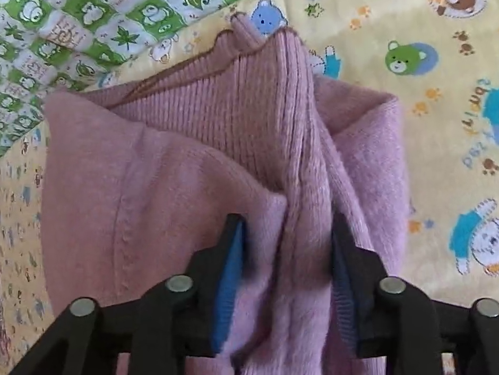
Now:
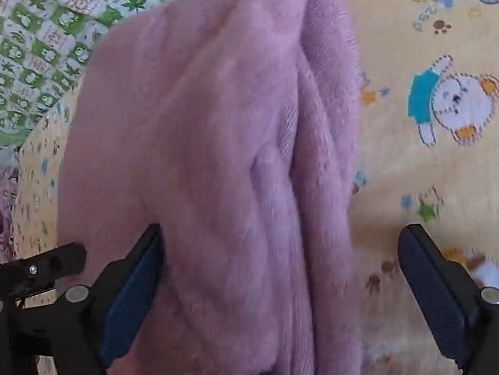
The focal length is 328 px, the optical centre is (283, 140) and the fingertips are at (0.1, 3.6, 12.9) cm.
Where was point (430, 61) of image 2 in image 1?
[476, 203]
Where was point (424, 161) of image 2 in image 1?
[456, 285]
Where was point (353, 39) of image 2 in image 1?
[405, 168]
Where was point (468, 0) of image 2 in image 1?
out of view
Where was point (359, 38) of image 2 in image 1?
[409, 163]
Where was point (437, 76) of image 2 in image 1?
[479, 218]
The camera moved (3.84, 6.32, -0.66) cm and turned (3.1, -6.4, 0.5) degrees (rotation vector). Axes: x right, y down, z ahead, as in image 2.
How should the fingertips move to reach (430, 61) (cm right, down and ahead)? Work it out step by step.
Match in image 1: (476, 203)
Lens distortion: too large to triangulate
Depth by eye: about 11.8 cm
Right of the camera: about 5.8 cm
Down from the camera: about -3.1 cm
Offset = (right, down, depth) - fingertips = (5.8, -3.1, 11.8) - (0.1, 3.6, 12.9) = (5.7, -6.7, -1.1) cm
Between the fingers? no
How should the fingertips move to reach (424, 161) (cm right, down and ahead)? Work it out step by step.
Match in image 1: (456, 285)
Lens distortion: too large to triangulate
Depth by eye: about 11.4 cm
Right of the camera: about 5.3 cm
Down from the camera: about 0.8 cm
Offset = (right, down, depth) - fingertips = (5.3, 0.8, 11.4) - (0.1, 3.6, 12.9) = (5.2, -2.8, -1.5) cm
Between the fingers? no
